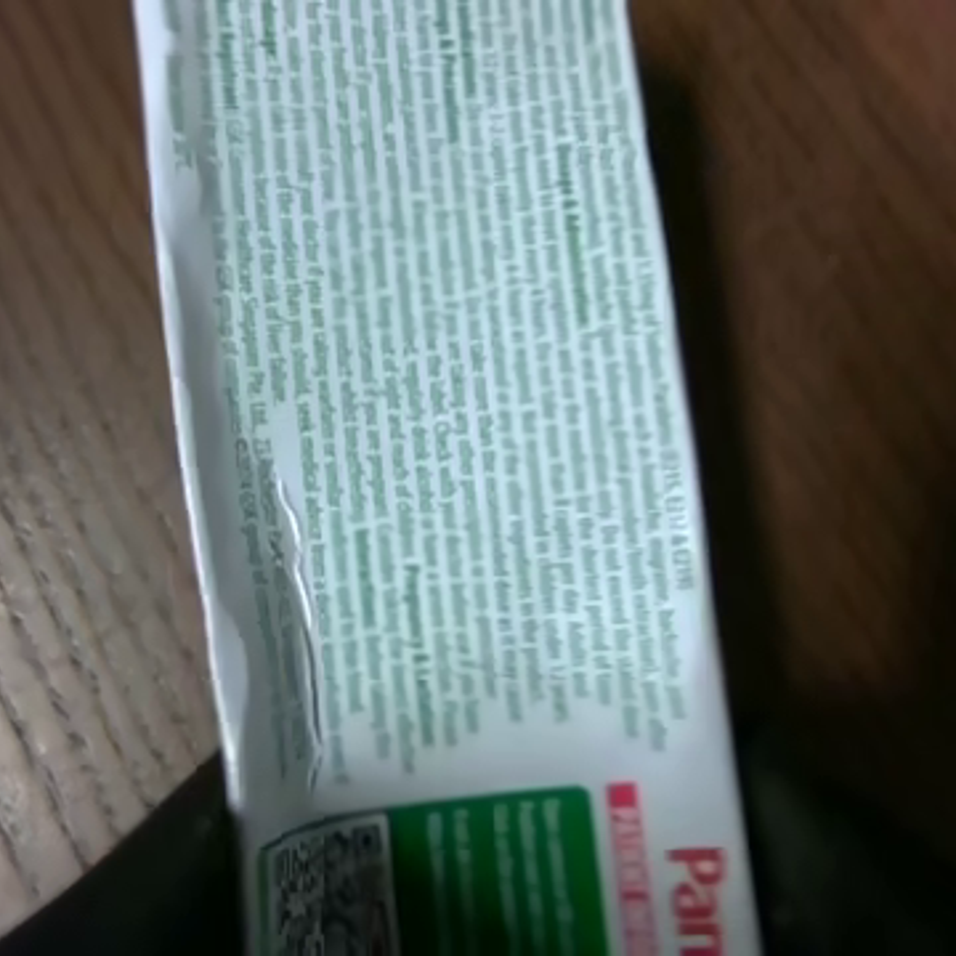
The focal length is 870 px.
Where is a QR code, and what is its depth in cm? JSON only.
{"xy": [330, 880], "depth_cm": 7.5}
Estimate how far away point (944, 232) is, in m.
0.113
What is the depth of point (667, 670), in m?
0.078
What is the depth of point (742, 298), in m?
0.111
